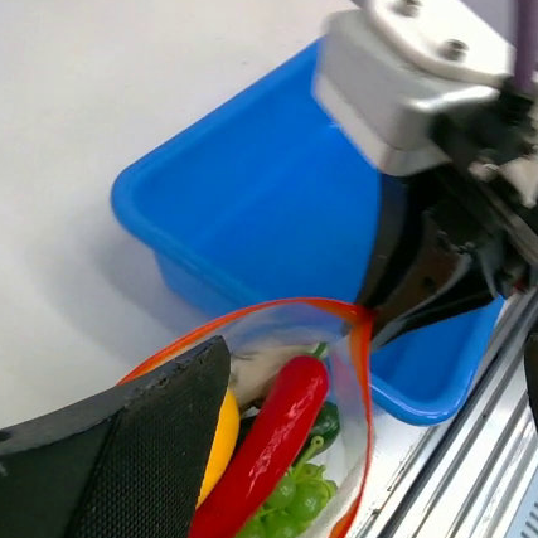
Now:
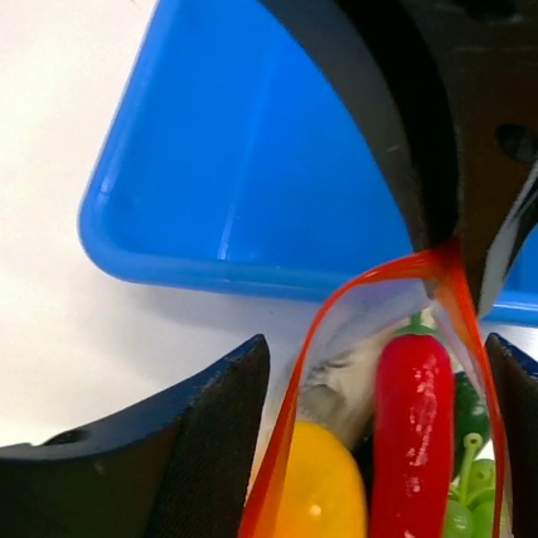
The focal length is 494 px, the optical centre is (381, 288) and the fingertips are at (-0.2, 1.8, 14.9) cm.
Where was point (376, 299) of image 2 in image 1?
[305, 319]
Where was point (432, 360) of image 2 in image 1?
[319, 379]
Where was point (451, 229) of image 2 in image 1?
[377, 304]
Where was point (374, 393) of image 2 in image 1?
[268, 384]
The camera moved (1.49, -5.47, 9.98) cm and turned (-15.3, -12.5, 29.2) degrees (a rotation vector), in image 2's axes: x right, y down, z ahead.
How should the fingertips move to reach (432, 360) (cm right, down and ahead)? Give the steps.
In image 1: (319, 379)
Lens distortion: small
Corrected for the turn = (319, 379) rotated by (15.3, 12.5, -29.2) degrees = (442, 243)
Disparity in y = 243 - 360 = -117 px
Pixels from centre = 243 - 288 = -45 px
Depth = (focal length * move down - pixels from centre * move ahead) / disparity = (494 * (-5.47) - (-45) * 9.98) / (-117) = (-2702.18 - (-449.1)) / (-117) = -2253.08 / (-117) = 19.3 cm
Right of the camera = (x - centre x) * depth / focal length = (432 - 381) * 19.3 / 494 = 2.0 cm
Down from the camera = (y - centre y) * depth / focal length = (360 - 288) * 19.3 / 494 = 2.8 cm
From the fingertips = (right, down, depth) - fingertips = (2.0, 2.8, 19.3) - (-0.2, 1.8, 14.9) = (2.2, 1.0, 4.4) cm
Between the fingers? no
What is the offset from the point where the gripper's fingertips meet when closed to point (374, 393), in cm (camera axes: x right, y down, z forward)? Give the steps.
In image 1: (268, 384)
Lens distortion: small
Corrected for the turn = (268, 384) rotated by (15.3, 12.5, -29.2) degrees = (401, 270)
Disparity in y = 270 - 393 = -123 px
Pixels from centre = 270 - 288 = -18 px
Depth = (focal length * move down - pixels from centre * move ahead) / disparity = (494 * (-5.47) - (-18) * 9.98) / (-123) = (-2702.18 - (-179.64)) / (-123) = -2522.54 / (-123) = 20.5 cm
Right of the camera = (x - centre x) * depth / focal length = (374 - 381) * 20.5 / 494 = -0.3 cm
Down from the camera = (y - centre y) * depth / focal length = (393 - 288) * 20.5 / 494 = 4.4 cm
From the fingertips = (right, down, depth) - fingertips = (-0.3, 4.4, 20.5) - (-0.2, 1.8, 14.9) = (-0.1, 2.6, 5.6) cm
Between the fingers? no
